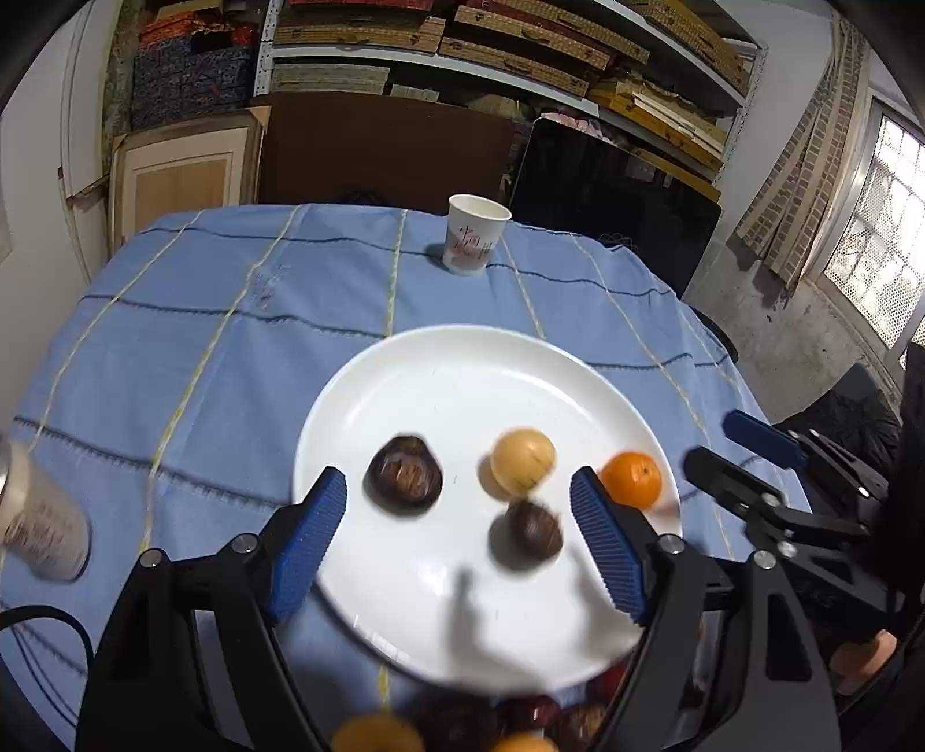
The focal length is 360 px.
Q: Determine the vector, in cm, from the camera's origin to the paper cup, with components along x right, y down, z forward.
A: 2.1, -15.3, 37.5
